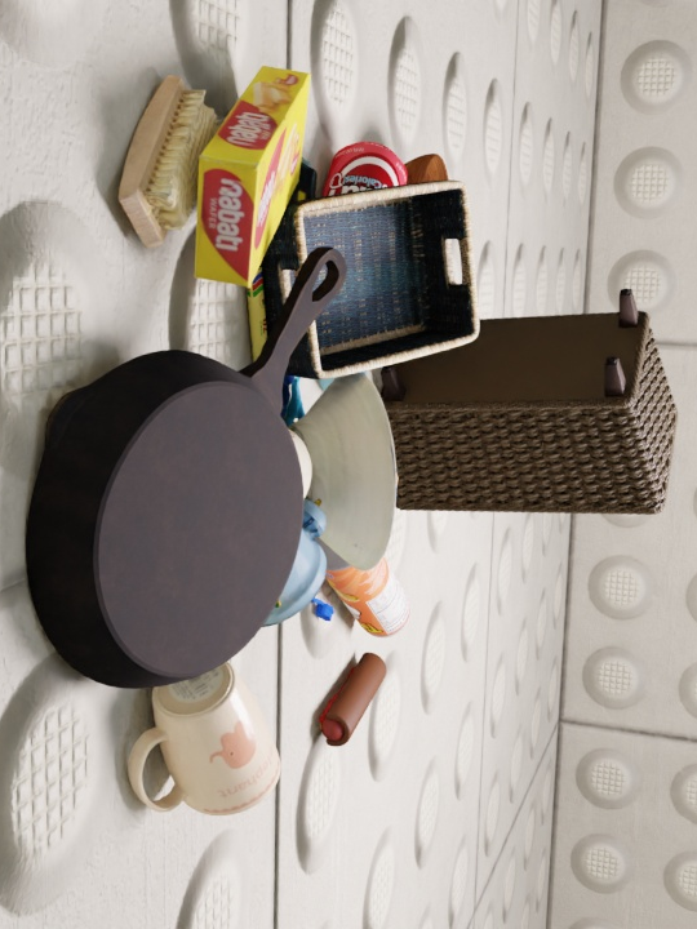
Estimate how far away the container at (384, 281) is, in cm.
101.7
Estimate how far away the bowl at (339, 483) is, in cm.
102.1
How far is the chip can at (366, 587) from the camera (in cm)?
124.6
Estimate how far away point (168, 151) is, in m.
0.776
